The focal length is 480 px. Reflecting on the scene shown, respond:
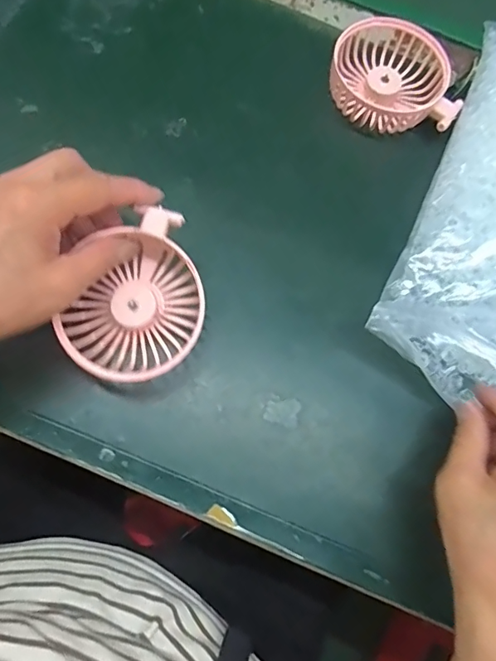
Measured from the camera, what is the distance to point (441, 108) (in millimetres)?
359

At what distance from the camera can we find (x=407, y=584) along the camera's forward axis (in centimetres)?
28.7

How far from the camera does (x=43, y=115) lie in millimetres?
364

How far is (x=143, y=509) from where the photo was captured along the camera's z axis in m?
0.526

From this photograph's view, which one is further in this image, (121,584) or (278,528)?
(121,584)

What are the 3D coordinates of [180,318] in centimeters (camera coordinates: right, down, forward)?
(-4.4, -0.8, 31.0)

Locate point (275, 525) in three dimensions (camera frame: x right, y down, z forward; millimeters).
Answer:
(17, 119, 291)

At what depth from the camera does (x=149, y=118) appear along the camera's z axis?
370 mm

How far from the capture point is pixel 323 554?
0.955ft

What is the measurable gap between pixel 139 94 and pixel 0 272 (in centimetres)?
22.0

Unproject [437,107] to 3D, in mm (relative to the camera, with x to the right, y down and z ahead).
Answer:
(143, -169, 359)

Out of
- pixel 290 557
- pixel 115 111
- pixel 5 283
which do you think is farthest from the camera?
pixel 115 111

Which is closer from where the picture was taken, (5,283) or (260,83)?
(5,283)

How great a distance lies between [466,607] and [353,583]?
2.78 inches

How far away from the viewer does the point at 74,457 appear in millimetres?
294

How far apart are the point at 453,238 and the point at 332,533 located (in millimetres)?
218

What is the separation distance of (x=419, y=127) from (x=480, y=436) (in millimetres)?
243

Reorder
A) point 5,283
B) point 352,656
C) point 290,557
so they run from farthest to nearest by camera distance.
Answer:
point 352,656 > point 290,557 > point 5,283

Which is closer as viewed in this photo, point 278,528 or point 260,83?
point 278,528

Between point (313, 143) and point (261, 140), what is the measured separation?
42 mm

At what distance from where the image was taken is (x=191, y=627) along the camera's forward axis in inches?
12.97

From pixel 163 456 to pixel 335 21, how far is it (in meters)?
0.391

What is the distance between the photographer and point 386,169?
1.226 feet
